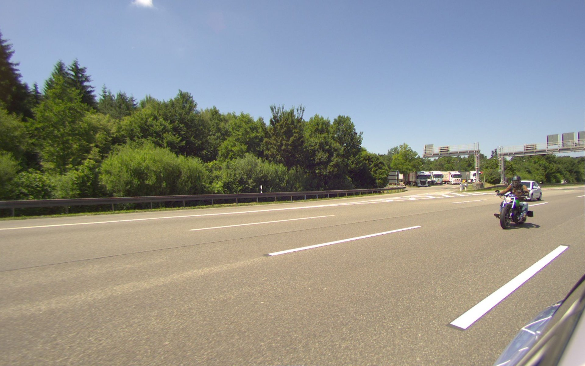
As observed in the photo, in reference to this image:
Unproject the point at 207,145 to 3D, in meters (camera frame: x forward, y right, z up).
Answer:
(43.54, -11.62, 4.67)

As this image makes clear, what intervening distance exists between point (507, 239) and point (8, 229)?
13.9 m

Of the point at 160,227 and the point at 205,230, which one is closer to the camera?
the point at 205,230

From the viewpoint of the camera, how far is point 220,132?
47402mm

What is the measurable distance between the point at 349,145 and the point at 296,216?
38341mm

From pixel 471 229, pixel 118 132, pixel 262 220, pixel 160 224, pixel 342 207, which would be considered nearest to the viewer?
pixel 471 229

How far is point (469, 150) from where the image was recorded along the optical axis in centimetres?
5149

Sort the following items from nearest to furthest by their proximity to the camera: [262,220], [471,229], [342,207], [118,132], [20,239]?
[20,239]
[471,229]
[262,220]
[342,207]
[118,132]

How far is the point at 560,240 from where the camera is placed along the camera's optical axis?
24.8ft

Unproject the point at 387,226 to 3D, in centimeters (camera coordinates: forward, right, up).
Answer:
(953, 311, -141)

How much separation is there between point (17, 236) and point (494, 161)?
80294 mm

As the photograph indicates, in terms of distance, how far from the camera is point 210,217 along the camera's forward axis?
39.1 ft

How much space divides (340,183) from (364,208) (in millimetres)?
25716

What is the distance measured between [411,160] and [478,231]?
242 ft

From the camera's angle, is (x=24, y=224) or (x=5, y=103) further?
(x=5, y=103)

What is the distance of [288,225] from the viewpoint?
31.7ft

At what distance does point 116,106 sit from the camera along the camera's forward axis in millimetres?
43806

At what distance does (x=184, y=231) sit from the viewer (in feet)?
28.1

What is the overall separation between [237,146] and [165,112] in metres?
12.7

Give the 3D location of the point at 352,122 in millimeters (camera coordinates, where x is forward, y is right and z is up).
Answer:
(45860, 9609, 8337)

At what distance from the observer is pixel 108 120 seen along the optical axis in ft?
123

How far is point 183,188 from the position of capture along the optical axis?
2397 cm

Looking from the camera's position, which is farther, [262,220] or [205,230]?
[262,220]
